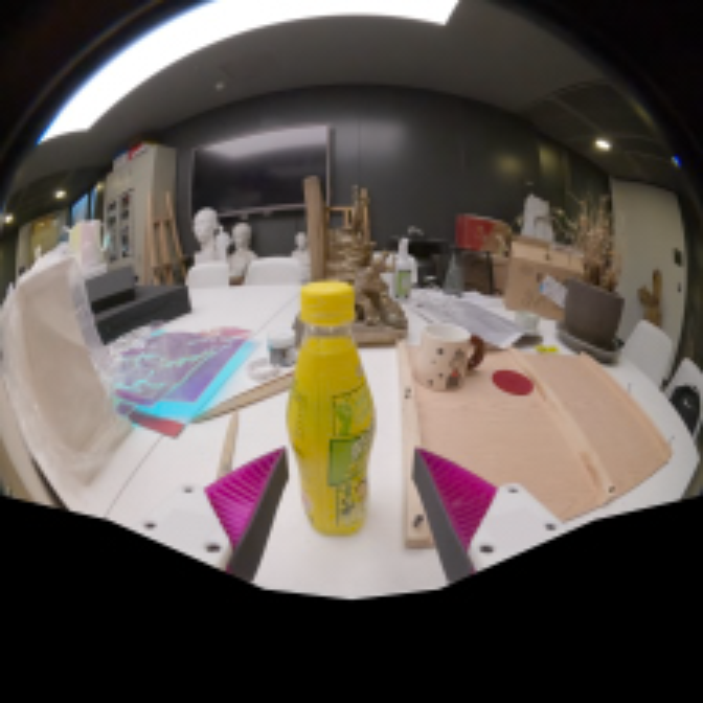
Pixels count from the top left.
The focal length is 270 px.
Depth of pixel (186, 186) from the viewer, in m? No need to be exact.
2.2

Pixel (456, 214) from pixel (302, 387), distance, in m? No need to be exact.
2.7

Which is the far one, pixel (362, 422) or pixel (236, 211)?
pixel (236, 211)

